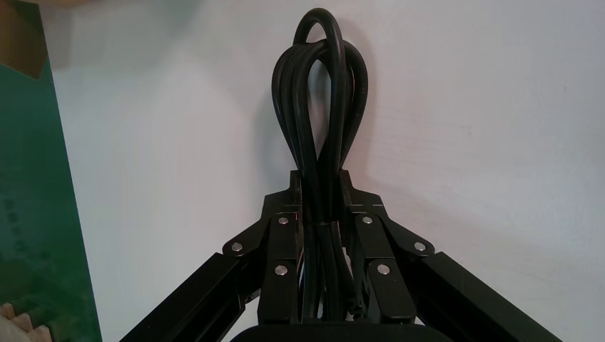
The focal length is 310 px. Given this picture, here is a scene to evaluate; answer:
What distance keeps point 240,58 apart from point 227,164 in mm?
71

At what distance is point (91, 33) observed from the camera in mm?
253

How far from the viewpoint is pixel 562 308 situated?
5.72 inches

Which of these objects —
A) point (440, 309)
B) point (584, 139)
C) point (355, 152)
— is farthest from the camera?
point (355, 152)

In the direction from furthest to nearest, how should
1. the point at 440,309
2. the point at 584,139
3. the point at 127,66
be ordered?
the point at 127,66, the point at 584,139, the point at 440,309

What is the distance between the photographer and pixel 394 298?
0.081 m

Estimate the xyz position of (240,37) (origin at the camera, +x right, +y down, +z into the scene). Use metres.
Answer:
(-0.039, -0.085, 0.191)

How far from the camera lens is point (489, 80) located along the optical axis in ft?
0.454

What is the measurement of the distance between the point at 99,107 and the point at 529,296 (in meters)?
0.334

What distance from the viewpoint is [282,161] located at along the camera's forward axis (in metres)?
0.197

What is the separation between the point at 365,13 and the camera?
0.156 m

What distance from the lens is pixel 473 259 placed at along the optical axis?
15.8 cm

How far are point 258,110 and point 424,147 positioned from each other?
0.332 feet

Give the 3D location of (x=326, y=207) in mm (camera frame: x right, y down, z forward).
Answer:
(12, 17, 157)

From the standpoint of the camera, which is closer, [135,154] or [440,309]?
[440,309]

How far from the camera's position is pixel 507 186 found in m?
0.144

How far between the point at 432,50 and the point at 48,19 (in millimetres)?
326

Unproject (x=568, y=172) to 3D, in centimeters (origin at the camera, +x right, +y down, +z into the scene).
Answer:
(11.5, -0.1, 13.3)

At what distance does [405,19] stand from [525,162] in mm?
87

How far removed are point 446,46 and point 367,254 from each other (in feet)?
0.349

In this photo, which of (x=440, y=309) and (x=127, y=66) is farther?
(x=127, y=66)

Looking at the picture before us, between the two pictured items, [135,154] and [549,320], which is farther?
[135,154]

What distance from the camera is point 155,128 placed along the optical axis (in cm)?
24.2
